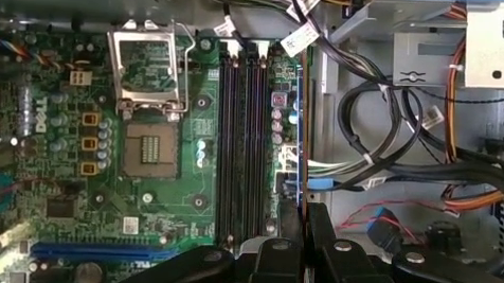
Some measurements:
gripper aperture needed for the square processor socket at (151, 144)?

0.040 m

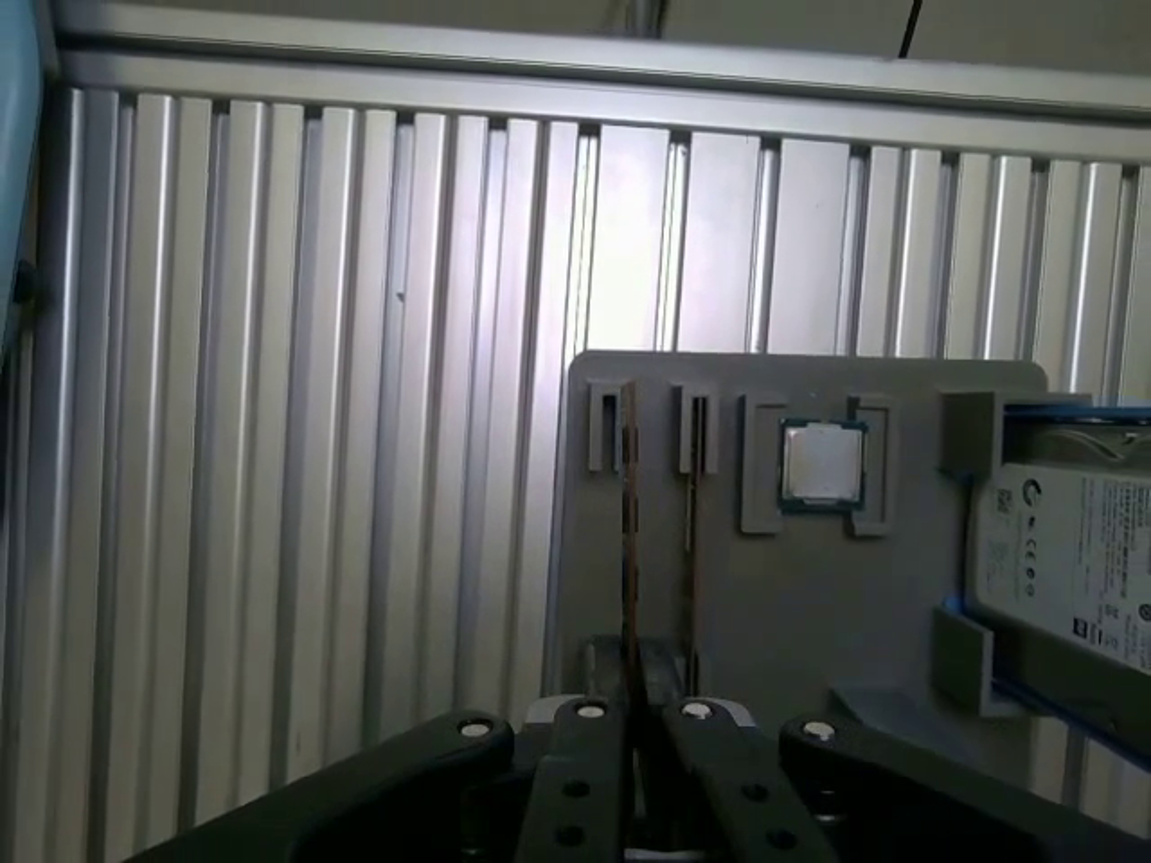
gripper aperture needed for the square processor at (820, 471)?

0.034 m

